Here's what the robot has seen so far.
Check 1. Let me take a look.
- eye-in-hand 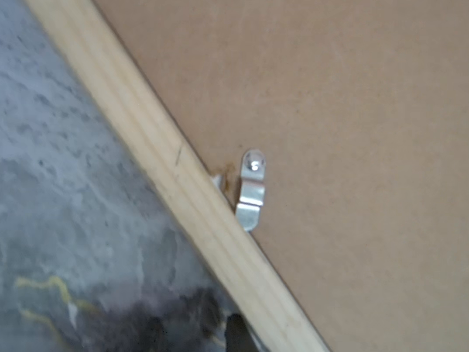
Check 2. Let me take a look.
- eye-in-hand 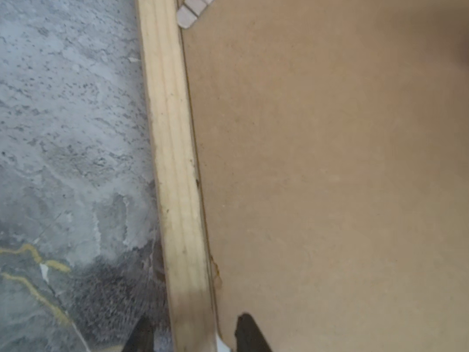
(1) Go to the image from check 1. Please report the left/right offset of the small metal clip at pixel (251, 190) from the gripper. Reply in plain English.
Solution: Around 2.1 cm to the right.
